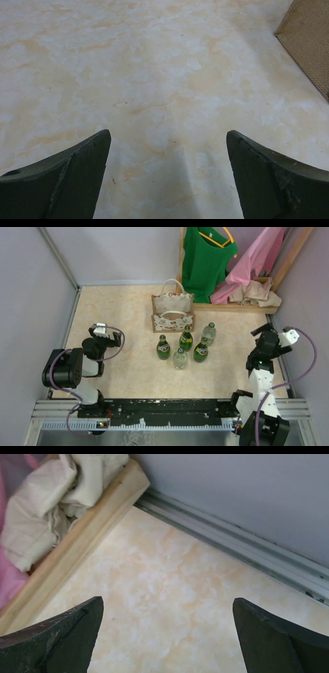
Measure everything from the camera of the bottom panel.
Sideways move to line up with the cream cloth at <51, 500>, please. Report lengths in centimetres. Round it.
In the left-right direction, the cream cloth at <51, 500> is displaced from the claw by 18 cm left.

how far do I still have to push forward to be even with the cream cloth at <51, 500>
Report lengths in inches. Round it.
Looking down the gripper's axis, the fingertips are behind the cream cloth at <51, 500> by 8 in.

